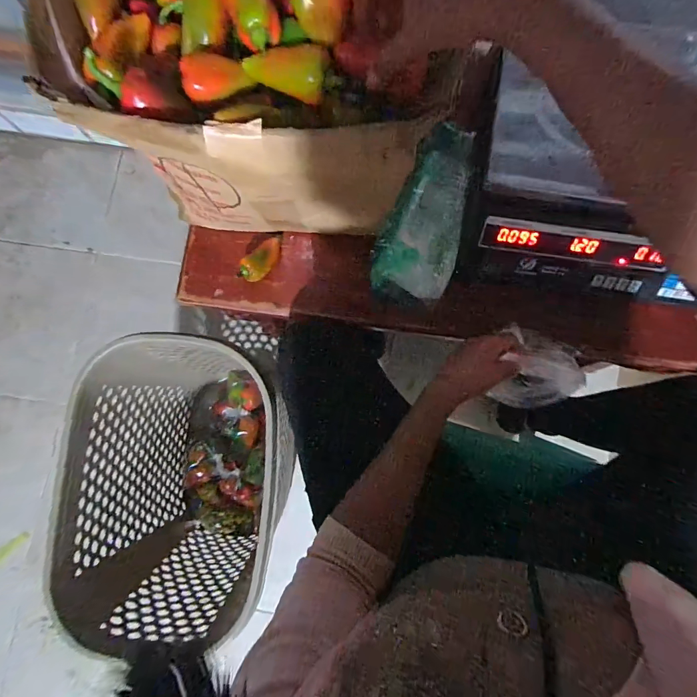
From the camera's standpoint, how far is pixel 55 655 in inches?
23.01

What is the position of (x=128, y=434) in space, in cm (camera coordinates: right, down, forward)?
(-39.7, 15.5, 70.0)

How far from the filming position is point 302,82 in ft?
1.097

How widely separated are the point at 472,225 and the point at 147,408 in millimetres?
660

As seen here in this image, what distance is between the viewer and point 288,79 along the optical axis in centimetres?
33.6

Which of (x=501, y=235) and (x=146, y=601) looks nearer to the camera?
(x=501, y=235)

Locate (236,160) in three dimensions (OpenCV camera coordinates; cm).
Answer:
(-9.8, -16.4, 33.9)

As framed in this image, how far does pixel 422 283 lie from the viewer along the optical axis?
0.545 meters

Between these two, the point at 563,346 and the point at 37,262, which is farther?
the point at 37,262

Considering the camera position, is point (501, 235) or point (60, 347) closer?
point (501, 235)

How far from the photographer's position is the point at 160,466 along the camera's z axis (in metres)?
0.811

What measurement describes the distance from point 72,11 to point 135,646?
76.5 centimetres

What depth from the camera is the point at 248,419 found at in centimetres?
87.0

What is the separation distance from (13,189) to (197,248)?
0.762 m

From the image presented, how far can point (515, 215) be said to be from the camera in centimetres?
50.7

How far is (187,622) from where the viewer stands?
1.972 ft

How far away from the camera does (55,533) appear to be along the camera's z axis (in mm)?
559

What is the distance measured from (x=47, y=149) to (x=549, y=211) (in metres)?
1.162

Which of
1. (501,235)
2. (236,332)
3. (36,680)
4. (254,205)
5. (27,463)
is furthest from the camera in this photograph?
(27,463)

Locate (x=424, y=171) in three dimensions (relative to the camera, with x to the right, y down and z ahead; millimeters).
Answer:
(104, -239, 525)

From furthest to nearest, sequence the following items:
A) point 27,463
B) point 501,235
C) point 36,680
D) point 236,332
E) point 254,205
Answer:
point 27,463
point 236,332
point 36,680
point 501,235
point 254,205

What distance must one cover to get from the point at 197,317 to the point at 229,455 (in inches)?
13.76

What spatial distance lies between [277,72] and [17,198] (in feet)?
3.262
